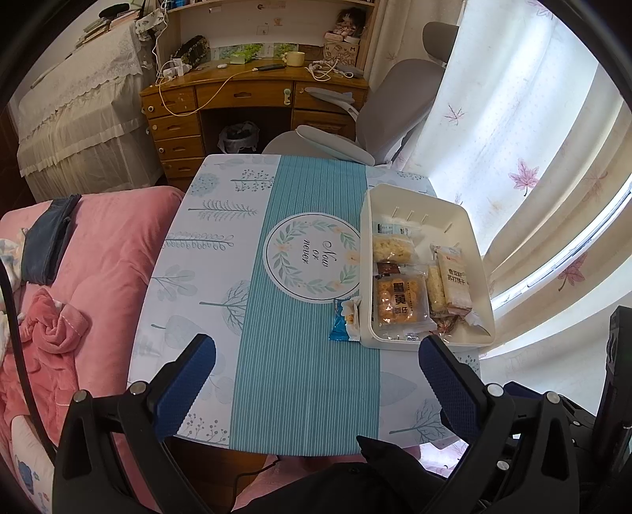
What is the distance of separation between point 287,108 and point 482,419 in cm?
136.1

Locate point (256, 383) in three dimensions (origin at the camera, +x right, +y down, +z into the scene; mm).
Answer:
(-90, 178, 339)

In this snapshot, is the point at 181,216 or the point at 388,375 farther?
the point at 181,216

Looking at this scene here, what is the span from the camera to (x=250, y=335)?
0.38 meters

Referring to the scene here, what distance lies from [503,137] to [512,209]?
15.5cm

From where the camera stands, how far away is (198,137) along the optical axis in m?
1.10

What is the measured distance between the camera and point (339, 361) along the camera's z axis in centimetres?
37.2

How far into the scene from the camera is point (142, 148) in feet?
3.50

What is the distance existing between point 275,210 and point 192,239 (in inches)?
7.41

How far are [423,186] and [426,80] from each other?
34.7 centimetres

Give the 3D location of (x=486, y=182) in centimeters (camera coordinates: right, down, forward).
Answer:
(36.5, -18.2, 40.1)

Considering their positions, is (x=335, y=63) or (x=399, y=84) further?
(x=335, y=63)

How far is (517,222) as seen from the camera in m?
0.30

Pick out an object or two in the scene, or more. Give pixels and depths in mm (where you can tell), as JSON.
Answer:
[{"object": "white bin", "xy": [480, 273], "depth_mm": 396}, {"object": "pink bed", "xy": [99, 261]}, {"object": "long biscuit pack", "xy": [454, 277], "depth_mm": 385}, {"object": "grey chair", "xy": [379, 119], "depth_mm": 744}, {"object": "orange cracker pack", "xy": [399, 303], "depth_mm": 360}]

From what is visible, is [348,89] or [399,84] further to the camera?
[348,89]

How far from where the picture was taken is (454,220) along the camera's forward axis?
1.646 ft

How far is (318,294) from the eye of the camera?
0.43 meters

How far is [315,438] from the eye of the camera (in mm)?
306
